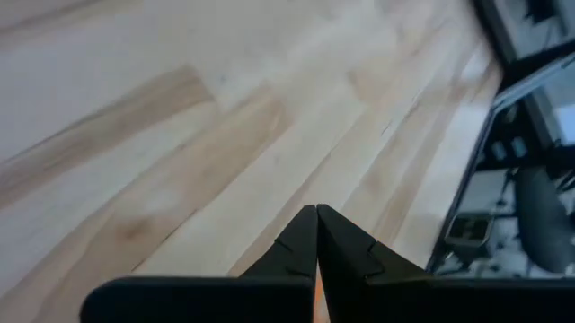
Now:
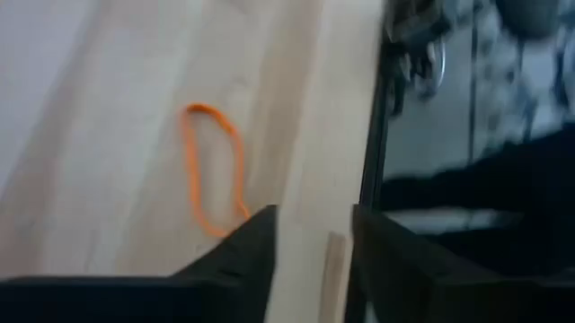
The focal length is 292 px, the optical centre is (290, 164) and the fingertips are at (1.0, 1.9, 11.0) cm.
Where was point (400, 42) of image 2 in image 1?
[451, 244]
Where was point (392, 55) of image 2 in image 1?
[443, 249]
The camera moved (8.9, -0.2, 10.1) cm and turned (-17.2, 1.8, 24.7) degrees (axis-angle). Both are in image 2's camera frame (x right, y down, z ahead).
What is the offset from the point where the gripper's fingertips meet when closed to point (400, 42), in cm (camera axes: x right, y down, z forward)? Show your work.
Same point in image 1: (451, 244)
Lens distortion: too large to triangulate
Depth by eye ≈ 23.3 cm
Right of the camera = (x - centre x) · depth / focal length = (400 - 290) · 23.3 / 292 = 8.8 cm
Down from the camera = (y - centre y) · depth / focal length = (42 - 164) · 23.3 / 292 = -9.7 cm
From the fingertips = (right, down, depth) - fingertips = (8.8, -9.7, 23.3) - (1.0, 1.9, 11.0) = (7.8, -11.6, 12.3) cm
Would the fingertips close on that exact spot? no
